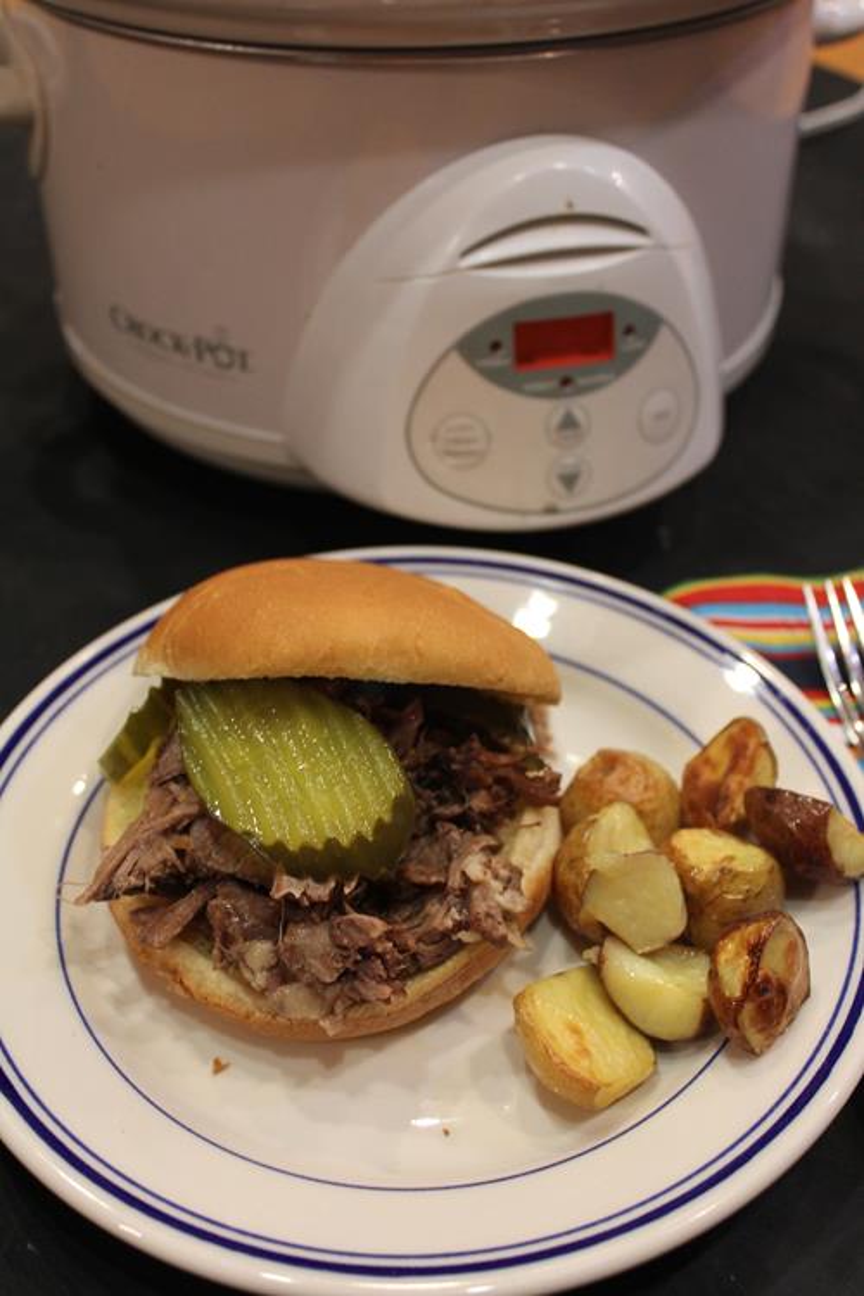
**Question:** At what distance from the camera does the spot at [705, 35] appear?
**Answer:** ~0.497 m.

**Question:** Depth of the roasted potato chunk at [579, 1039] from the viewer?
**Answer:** ~0.429 m.

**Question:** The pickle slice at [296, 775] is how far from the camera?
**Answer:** ~0.453 m.

